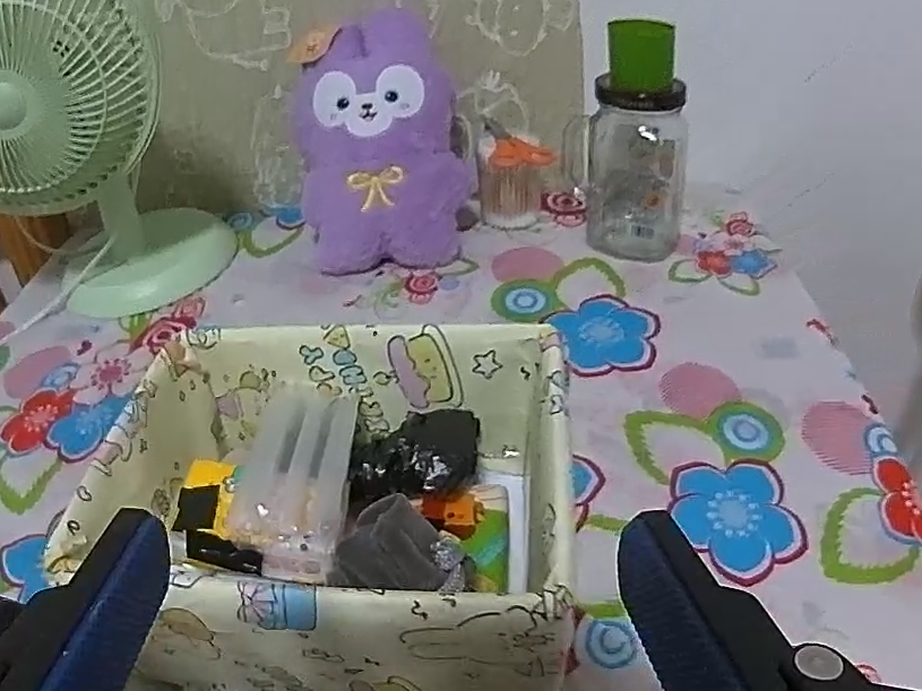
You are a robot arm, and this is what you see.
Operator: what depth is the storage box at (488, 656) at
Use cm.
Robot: 22.0cm
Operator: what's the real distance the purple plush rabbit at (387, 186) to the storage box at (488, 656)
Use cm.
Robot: 38.9cm
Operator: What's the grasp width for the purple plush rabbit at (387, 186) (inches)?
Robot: 4.7in
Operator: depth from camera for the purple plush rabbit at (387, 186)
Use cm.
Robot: 53.4cm
